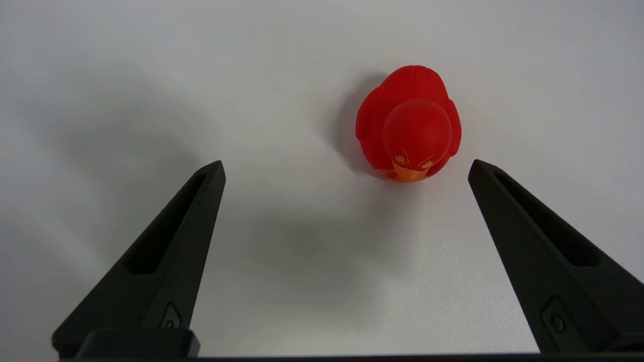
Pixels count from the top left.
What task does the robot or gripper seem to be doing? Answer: Probably reaching to pick up a toy.
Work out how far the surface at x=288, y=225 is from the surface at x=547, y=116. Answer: Looks like 14.0 centimetres.
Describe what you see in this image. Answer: A red rubber duck with an orange beak sits on a plain white surface, seen from above. Two black gripper fingers reach in from the lower left and lower right. Soft shadows fall across the surface.
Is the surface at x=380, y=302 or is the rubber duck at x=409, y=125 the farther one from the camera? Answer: The surface at x=380, y=302, by depth.
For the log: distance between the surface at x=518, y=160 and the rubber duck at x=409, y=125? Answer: Just about 7.5 centimetres.
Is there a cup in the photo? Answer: No, there is no cup in view.
